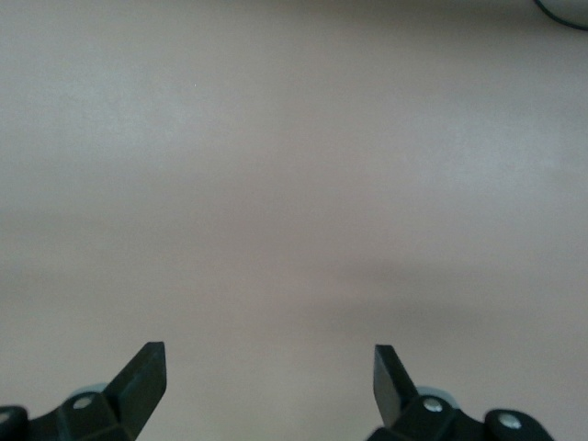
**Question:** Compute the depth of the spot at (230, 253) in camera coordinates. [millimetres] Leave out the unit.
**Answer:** 596

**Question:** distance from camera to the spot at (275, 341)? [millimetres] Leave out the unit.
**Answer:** 621

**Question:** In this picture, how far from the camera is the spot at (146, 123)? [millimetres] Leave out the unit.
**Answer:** 561

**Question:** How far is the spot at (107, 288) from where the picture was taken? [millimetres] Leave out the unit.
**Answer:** 590

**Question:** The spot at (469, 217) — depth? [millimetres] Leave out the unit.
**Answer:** 617

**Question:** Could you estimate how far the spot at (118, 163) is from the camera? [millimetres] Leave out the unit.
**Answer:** 566

